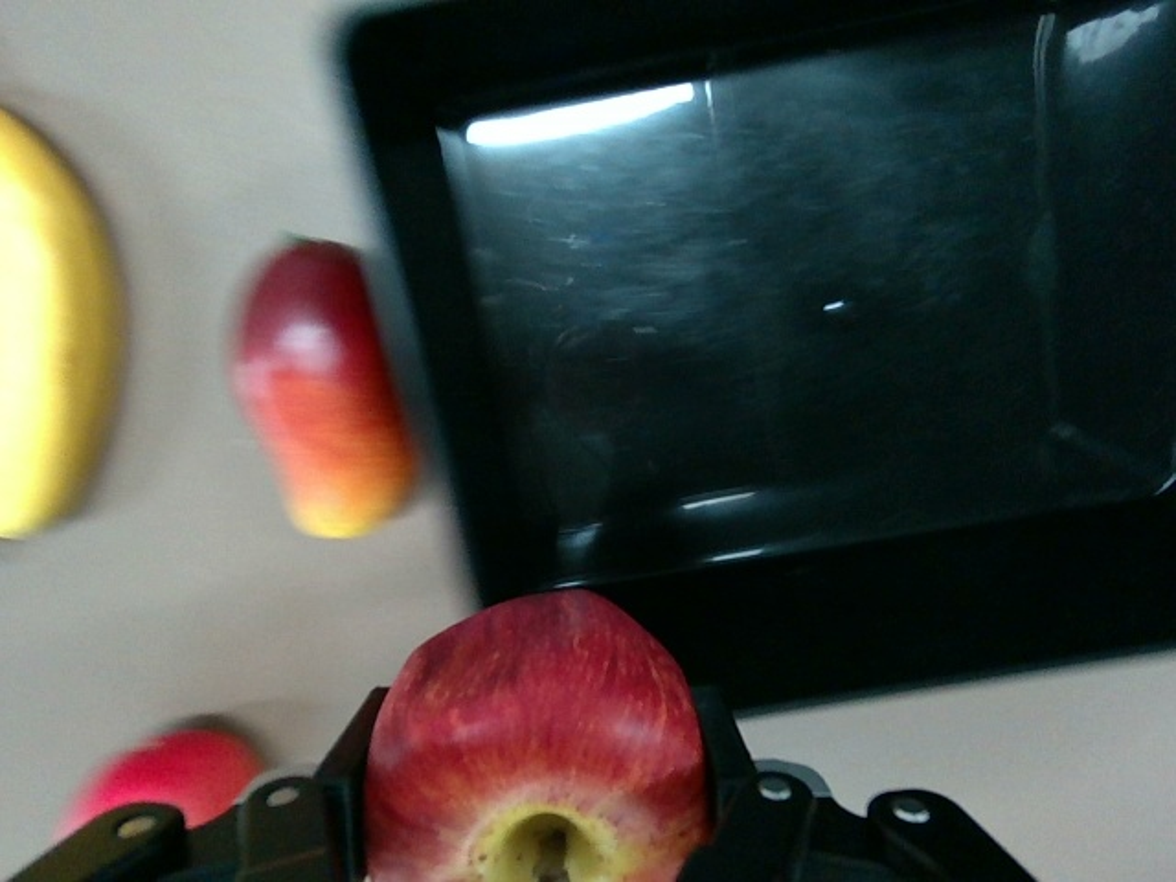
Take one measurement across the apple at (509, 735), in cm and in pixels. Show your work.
Physical size ≈ 6.0 cm
Endpoints: (373, 735), (701, 735)
Apparent size = 701 - 373 = 328 px
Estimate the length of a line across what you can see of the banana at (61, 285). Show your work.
Physical size ≈ 15.3 cm
Endpoints: (61, 157), (61, 515)
Apparent size = 515 - 157 = 358 px
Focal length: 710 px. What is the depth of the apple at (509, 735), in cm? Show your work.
Distance from the camera = focal length · physical size / apparent size = 710 · 6.0 / 328 = 13.0 cm
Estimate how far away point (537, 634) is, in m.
0.142
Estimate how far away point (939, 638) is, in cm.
26.2
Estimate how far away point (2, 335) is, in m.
0.275
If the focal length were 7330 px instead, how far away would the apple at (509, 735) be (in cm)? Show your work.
Distance from the camera = focal length · physical size / apparent size = 7330 · 6.0 / 328 = 134.1 cm
